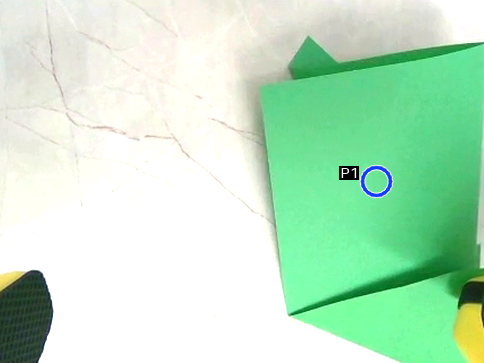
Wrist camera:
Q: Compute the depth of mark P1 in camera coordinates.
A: 18.7 cm.
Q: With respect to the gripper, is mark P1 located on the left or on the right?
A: Right.
